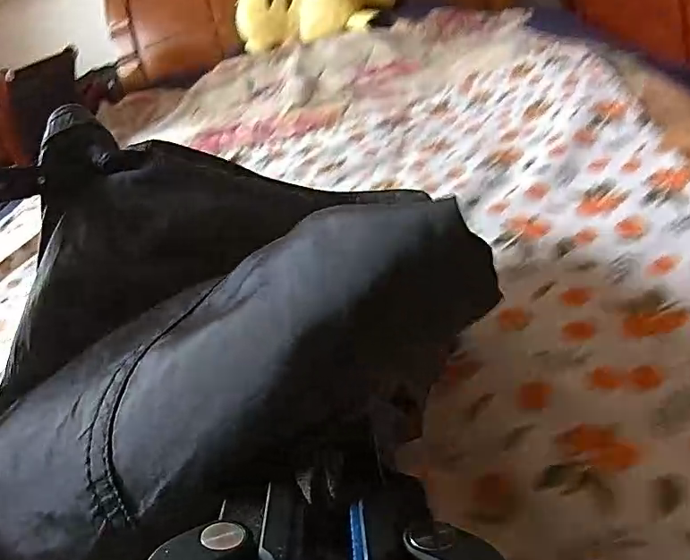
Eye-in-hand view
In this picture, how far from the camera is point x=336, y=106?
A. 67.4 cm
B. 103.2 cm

B. 103.2 cm

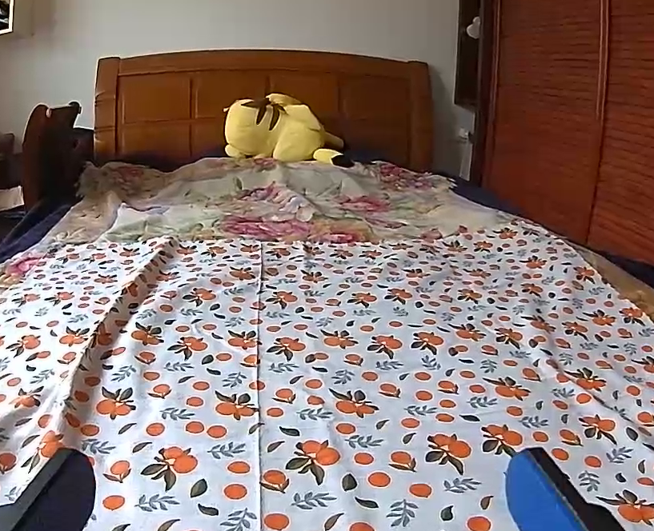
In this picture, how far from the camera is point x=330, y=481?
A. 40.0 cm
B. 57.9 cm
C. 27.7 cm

A. 40.0 cm

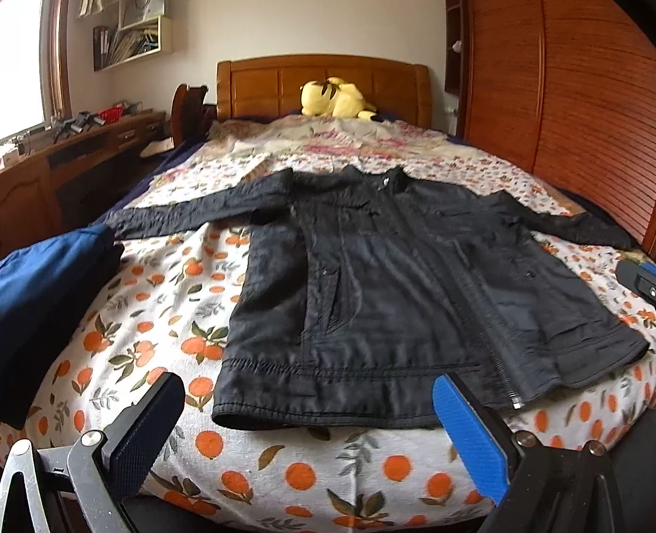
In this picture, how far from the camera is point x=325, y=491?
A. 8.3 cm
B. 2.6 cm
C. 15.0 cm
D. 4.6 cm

C. 15.0 cm

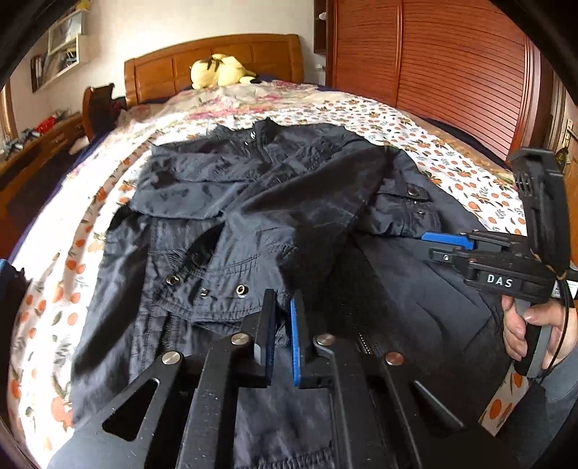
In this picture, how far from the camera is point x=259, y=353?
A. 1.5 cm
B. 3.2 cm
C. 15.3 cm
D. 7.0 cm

D. 7.0 cm

